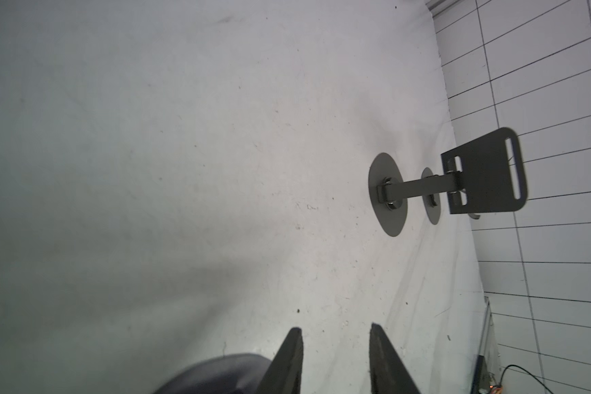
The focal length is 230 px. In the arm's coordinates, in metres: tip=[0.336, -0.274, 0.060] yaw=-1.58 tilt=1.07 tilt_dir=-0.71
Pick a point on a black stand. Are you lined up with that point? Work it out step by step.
Black stand: pixel (482, 182)
Going straight down, the gripper lands at: (264, 321)
Offset right in the image ≈ 0.136 m
Offset up in the image ≈ 0.090 m
Image right, in the arm's axes = (cos(yaw), sin(yaw)) = (cos(-1.58), sin(-1.58)) = (-0.009, -1.000)
Image up, in the arm's axes = (-sin(yaw), cos(yaw)) = (1.000, -0.009)
Move = offset right * image right + offset up * image up = 0.136 * (-0.009, -1.000) + 0.090 * (1.000, -0.009) = (0.089, -0.137) m
Target = tip + move = (0.336, -0.274) + (0.089, -0.137) = (0.425, -0.411) m
Distance to move = sqrt(0.089^2 + (-0.137)^2) = 0.163 m
Lined up (within 0.02 m)? 0.163 >= 0.02, so no
